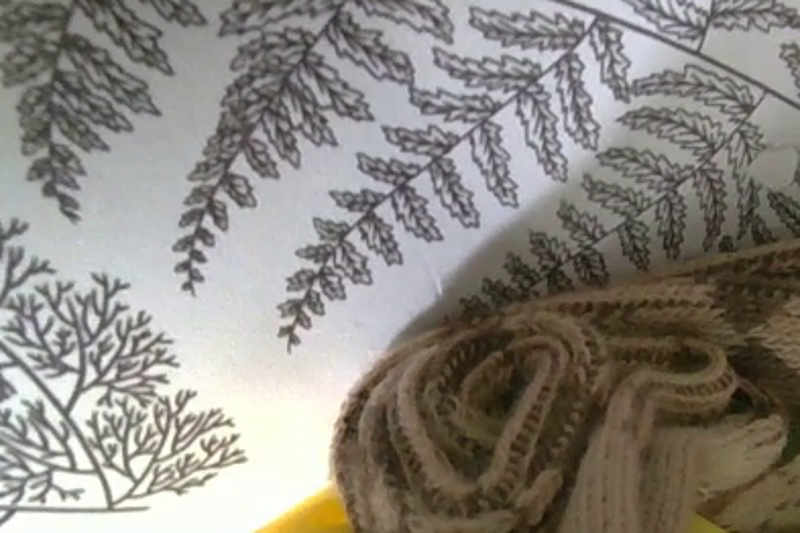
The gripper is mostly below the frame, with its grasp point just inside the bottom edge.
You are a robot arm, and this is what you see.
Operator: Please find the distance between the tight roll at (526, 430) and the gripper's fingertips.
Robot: The gap is 2.3cm.
